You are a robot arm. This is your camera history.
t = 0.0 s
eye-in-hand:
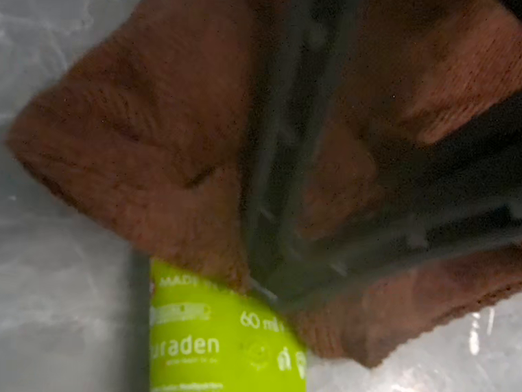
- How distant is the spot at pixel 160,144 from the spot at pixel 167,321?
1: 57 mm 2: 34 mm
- 2
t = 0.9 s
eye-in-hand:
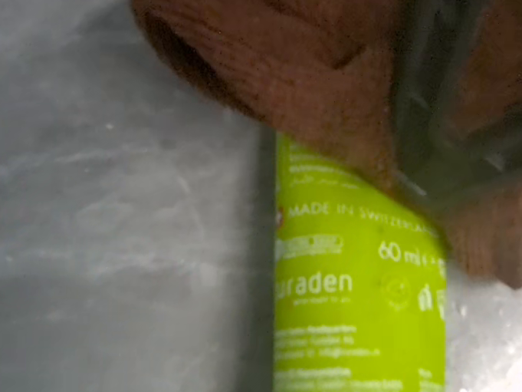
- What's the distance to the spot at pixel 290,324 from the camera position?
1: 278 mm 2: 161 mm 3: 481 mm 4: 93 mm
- 4
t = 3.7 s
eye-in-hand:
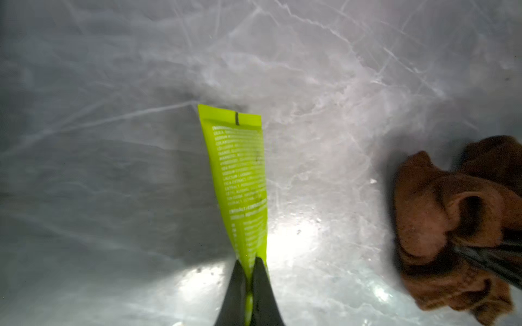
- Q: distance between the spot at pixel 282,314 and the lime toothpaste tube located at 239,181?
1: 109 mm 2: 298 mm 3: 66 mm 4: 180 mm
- 1
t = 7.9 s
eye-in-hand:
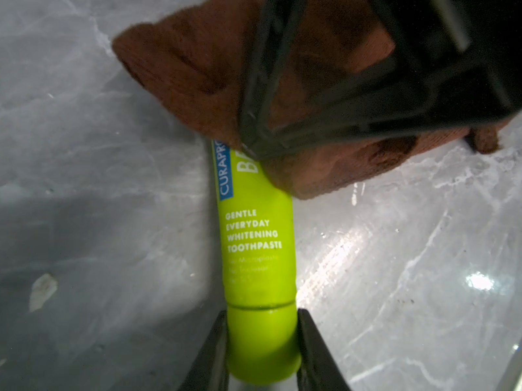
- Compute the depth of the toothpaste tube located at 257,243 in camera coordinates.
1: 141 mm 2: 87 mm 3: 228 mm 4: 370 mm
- 2
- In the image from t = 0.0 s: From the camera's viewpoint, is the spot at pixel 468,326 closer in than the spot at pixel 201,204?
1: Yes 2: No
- 2
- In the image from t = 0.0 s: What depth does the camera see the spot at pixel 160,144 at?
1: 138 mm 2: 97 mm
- 2
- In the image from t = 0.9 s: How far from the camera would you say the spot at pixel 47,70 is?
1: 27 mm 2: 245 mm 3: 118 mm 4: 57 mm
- 3
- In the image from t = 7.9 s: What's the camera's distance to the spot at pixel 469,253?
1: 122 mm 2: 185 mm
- 1
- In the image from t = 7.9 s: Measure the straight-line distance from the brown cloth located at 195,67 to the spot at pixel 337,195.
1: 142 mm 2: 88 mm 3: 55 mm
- 2
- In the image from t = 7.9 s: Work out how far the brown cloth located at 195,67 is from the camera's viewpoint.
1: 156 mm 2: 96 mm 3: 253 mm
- 2
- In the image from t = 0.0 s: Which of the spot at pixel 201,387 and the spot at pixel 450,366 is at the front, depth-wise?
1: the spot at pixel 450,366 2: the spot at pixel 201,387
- 2
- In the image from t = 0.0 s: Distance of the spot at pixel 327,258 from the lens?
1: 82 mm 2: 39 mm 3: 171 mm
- 1
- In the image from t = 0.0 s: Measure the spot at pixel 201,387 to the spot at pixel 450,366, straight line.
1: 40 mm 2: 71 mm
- 2
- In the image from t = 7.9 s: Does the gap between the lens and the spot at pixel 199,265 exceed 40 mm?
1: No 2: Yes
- 2
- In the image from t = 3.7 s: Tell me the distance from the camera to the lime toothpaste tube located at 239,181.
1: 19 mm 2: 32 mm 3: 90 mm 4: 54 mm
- 3
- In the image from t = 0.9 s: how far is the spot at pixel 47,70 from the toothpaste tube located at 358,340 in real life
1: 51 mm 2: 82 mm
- 2
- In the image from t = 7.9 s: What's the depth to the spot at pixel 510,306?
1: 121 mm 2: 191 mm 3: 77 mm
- 1
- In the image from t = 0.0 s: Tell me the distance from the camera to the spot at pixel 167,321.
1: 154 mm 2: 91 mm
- 2
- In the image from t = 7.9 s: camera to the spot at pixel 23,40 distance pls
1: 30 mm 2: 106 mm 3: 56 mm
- 2
